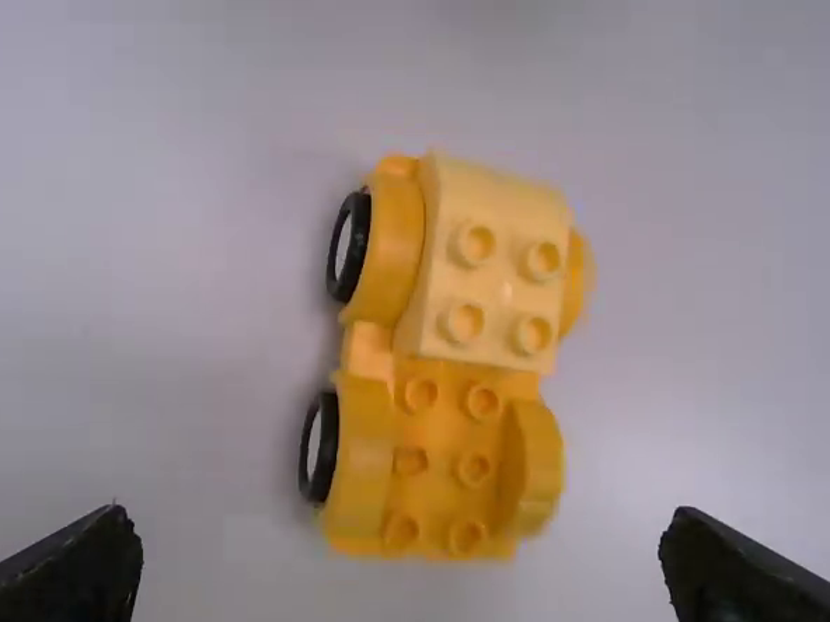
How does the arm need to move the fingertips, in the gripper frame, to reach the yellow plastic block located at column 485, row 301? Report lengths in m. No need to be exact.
0.02 m right, 0.03 m up, 0.04 m forward

